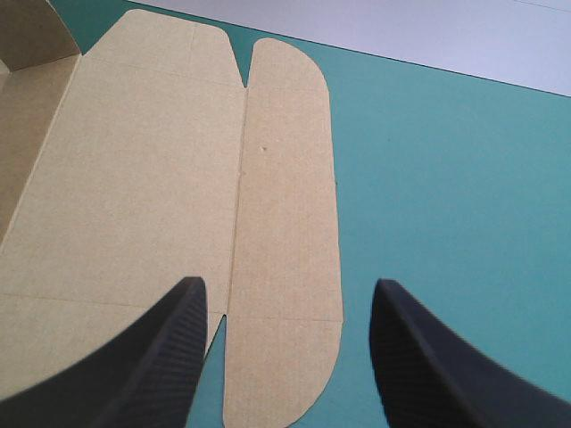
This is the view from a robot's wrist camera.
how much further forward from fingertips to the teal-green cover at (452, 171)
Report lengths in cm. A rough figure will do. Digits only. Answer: 35
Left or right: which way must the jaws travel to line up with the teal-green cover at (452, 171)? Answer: right
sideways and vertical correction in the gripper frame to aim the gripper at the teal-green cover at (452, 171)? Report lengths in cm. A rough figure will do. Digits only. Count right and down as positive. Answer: 18, 7
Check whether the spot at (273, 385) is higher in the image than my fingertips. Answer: no
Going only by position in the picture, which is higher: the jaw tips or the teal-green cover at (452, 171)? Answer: the teal-green cover at (452, 171)
